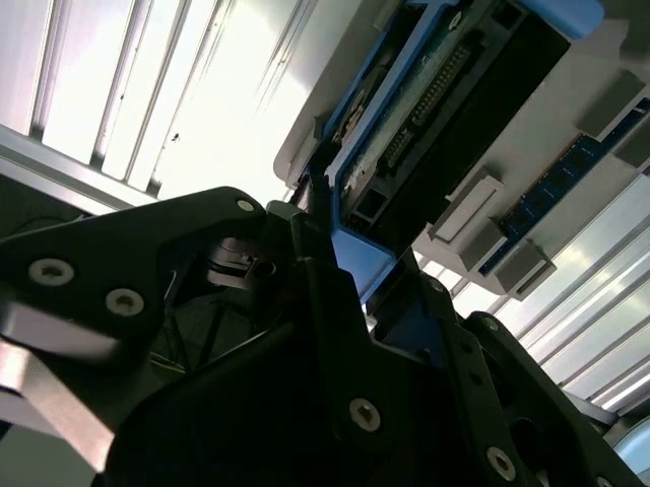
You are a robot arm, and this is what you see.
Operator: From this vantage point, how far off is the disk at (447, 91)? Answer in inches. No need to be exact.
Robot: ~4 in
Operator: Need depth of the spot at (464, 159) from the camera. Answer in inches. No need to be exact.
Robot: ~4 in
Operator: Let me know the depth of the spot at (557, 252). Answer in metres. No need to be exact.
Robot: ~0.30 m
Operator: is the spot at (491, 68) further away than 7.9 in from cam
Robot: no
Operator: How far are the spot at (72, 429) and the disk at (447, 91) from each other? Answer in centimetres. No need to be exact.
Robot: ~10 cm
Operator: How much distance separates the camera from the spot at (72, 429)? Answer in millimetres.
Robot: ~59 mm
